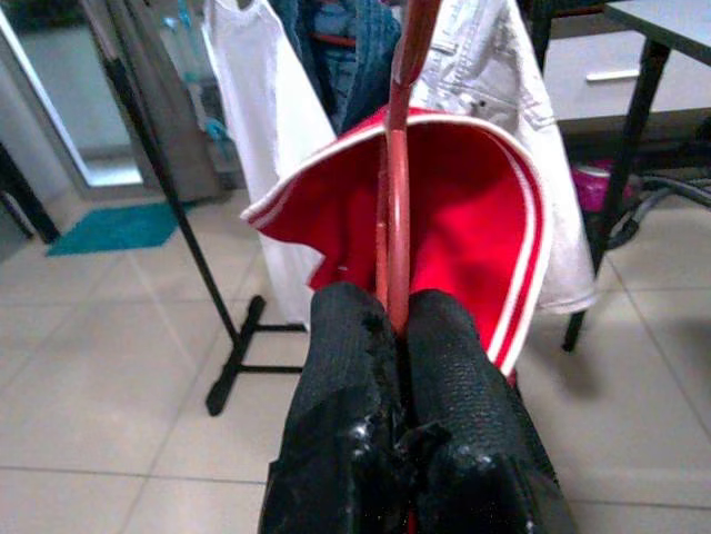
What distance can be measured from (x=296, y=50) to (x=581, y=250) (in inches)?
17.10

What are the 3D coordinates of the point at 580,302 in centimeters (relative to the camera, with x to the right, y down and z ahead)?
(26.4, 4.7, 52.5)

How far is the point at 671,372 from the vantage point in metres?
0.930

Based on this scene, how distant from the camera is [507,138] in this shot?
0.365ft

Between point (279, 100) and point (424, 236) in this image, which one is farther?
point (279, 100)

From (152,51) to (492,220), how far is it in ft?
5.220

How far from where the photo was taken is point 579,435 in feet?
2.801

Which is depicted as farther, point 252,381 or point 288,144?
point 252,381

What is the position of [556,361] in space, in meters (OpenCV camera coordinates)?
(0.441, 0.218, 0.987)

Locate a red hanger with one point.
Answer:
(398, 189)

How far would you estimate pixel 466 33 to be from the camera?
528 mm

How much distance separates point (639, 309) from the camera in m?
1.070

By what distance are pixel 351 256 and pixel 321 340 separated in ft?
0.262

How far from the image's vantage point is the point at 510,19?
1.616 feet

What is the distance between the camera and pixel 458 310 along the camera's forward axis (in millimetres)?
82

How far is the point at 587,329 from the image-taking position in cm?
104.3

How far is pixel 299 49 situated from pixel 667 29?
1.462ft

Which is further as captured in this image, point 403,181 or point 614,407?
point 614,407
